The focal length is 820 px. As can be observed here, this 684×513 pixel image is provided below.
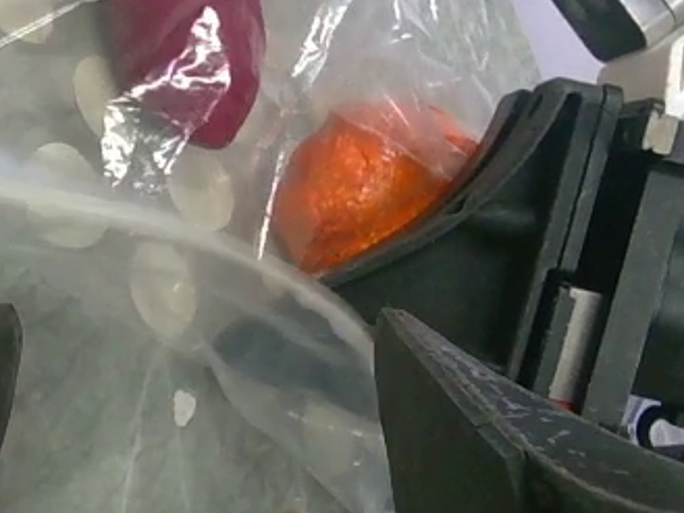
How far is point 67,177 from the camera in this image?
0.216 m

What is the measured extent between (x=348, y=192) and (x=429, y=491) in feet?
0.494

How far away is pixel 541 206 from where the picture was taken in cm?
21.3

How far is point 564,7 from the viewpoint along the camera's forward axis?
0.244m

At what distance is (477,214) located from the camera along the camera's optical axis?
215mm

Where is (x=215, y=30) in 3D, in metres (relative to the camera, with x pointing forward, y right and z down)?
(0.227, -0.036, -0.064)

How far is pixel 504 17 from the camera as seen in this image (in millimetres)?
554

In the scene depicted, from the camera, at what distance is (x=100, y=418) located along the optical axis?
0.676ft

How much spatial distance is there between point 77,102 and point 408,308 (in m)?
0.110

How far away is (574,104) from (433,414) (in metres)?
0.116

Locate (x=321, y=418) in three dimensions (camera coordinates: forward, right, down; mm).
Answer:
(277, -8, 54)

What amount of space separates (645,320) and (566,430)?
11.5cm

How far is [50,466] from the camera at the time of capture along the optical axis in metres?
0.191

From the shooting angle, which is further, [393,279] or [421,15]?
[421,15]

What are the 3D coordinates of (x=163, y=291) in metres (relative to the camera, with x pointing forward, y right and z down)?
(0.235, -0.053, 0.010)

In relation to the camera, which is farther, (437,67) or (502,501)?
(437,67)

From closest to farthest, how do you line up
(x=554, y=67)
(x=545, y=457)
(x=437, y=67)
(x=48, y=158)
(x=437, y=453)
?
(x=545, y=457), (x=437, y=453), (x=48, y=158), (x=437, y=67), (x=554, y=67)

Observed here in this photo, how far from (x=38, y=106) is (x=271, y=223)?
0.290 feet

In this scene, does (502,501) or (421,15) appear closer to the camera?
(502,501)

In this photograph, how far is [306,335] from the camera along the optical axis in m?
0.237

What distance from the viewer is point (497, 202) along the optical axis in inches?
8.47

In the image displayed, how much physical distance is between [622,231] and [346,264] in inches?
2.88

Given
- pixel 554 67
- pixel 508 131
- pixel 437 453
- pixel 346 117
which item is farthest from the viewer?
pixel 554 67
